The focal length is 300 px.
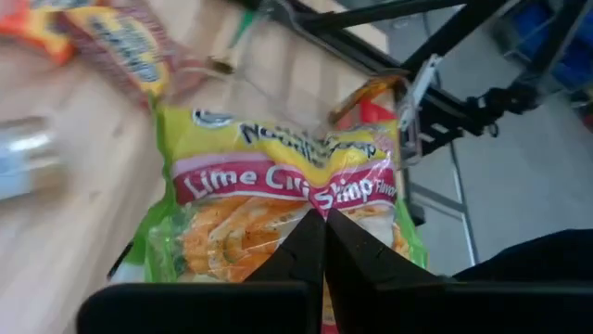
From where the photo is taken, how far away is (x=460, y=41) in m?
0.55

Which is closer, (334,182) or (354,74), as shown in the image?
(334,182)

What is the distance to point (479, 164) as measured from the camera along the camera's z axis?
2333 mm

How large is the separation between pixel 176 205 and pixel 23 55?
12.93 inches

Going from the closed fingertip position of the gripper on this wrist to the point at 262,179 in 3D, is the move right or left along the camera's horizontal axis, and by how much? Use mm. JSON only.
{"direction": "left", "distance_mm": 24}

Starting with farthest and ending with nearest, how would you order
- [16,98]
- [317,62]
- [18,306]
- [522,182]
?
[522,182]
[317,62]
[16,98]
[18,306]

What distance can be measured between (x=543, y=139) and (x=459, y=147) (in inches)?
68.32

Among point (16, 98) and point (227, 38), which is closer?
point (16, 98)

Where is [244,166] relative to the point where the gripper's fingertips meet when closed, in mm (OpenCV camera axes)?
(-31, -20, 5)

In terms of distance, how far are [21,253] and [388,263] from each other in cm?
30.0

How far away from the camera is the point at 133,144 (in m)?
0.32

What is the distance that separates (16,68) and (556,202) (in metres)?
3.57

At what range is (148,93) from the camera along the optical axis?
0.32 m

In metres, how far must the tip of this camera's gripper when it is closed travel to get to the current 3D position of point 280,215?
0.02

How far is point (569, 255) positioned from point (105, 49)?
0.95 meters

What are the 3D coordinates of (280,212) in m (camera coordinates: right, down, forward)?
(-0.007, 0.016, 0.112)

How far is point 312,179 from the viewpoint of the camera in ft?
0.38

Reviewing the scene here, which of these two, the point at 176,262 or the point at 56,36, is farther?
the point at 56,36

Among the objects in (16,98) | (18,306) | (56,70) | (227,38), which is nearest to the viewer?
(18,306)

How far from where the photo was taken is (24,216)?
24.9 cm

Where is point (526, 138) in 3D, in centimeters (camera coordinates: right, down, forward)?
(233.8, -31.9, 303.7)

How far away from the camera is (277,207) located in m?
0.11

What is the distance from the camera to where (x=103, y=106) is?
32.2 cm

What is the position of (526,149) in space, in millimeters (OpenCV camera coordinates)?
(2234, -196, 2901)

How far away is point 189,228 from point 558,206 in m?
3.51

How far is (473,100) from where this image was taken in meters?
0.73

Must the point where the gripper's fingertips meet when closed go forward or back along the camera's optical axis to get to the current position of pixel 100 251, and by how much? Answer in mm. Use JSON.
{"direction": "forward", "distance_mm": 155}
